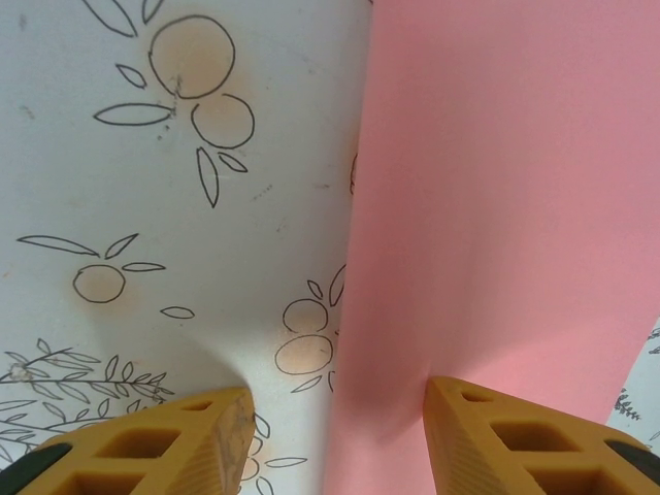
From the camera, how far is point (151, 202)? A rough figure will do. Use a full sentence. In this image, the depth of point (151, 202) is roughly 3 inches.
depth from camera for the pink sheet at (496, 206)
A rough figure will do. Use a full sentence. The estimated depth of the pink sheet at (496, 206) from the camera is 3 inches.
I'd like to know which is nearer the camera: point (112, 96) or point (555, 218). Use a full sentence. Of point (112, 96) and point (555, 218), the camera is closer to point (112, 96).
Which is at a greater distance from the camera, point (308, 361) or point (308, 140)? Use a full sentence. Between point (308, 361) and point (308, 140), the one lying at greater depth is point (308, 361).
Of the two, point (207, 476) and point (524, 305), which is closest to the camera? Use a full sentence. Comparing point (207, 476) and point (524, 305), the smaller distance from the camera belongs to point (207, 476).
